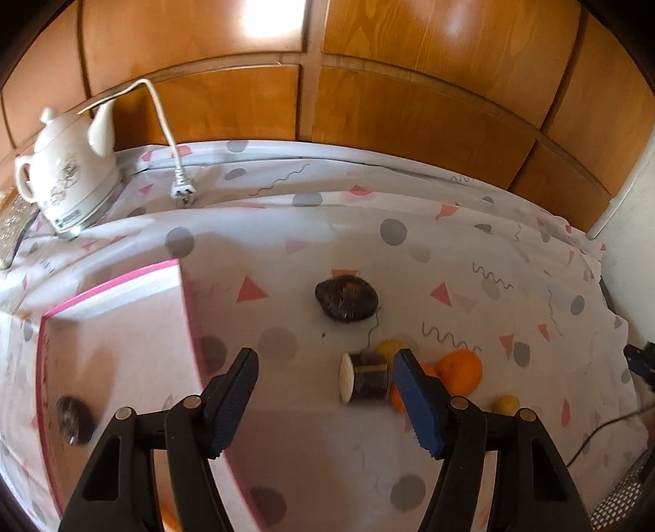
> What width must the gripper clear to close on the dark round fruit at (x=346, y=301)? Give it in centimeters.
4.5 centimeters
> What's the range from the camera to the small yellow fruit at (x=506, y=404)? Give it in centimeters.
16.0 centimeters
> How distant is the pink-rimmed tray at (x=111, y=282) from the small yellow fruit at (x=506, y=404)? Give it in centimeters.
36.3 centimeters
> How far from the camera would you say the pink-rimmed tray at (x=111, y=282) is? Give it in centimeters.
16.1 centimeters
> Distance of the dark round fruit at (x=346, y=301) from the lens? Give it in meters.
0.191 meters
